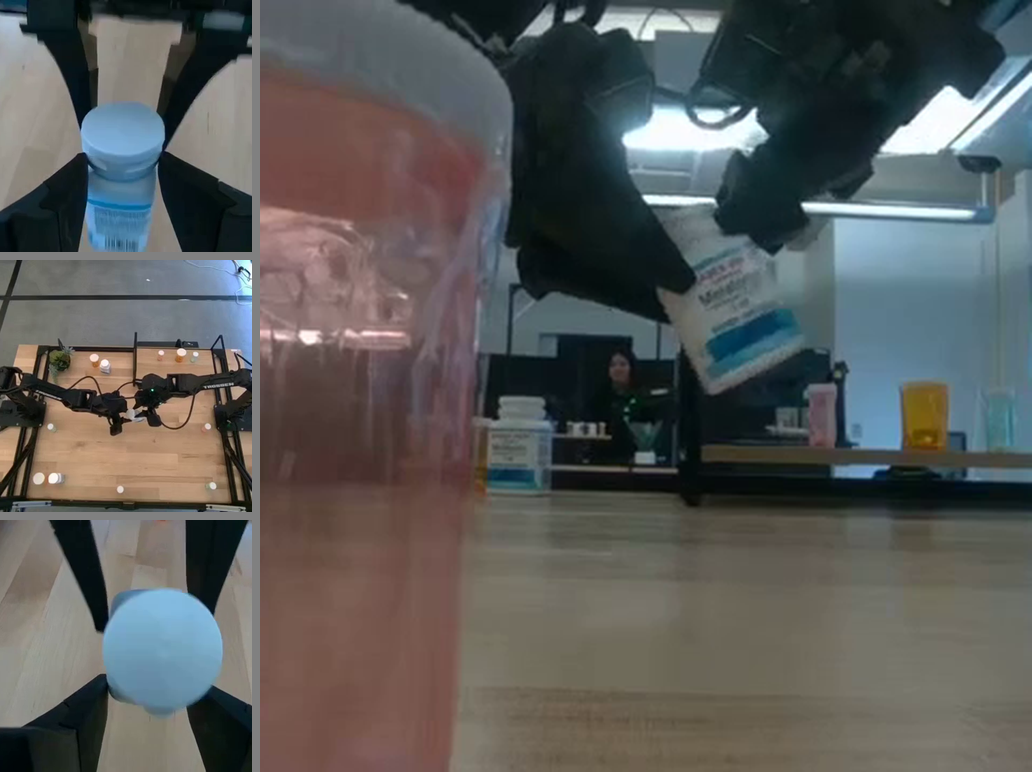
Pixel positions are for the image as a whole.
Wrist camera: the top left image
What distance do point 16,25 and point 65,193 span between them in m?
0.370

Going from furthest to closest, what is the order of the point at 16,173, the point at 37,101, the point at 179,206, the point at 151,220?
the point at 37,101 > the point at 16,173 > the point at 151,220 > the point at 179,206

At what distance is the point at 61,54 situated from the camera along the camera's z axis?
0.108 m

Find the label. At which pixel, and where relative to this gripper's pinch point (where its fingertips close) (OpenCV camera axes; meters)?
(116, 217), offset (-0.005, 0.025, -0.004)

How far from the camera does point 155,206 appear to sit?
23.2 cm

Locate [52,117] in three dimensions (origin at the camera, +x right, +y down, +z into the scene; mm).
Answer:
(-94, -11, 278)

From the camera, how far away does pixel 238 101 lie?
0.891 feet

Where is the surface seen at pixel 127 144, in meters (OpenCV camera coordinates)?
(0.000, 0.008, 0.093)

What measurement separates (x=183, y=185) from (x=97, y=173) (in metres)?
0.037

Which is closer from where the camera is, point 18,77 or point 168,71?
point 168,71

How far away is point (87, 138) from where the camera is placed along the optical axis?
95 mm

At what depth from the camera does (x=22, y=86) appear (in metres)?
0.299

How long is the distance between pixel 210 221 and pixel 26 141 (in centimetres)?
24.7

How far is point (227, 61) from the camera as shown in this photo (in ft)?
0.348

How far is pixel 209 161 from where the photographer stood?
0.809 feet

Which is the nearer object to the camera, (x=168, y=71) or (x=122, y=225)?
(x=122, y=225)

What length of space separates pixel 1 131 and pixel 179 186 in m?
0.260

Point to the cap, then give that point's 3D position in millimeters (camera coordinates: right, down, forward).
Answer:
(123,133), at (-2, 3, 96)

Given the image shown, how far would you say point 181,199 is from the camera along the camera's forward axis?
0.285 feet
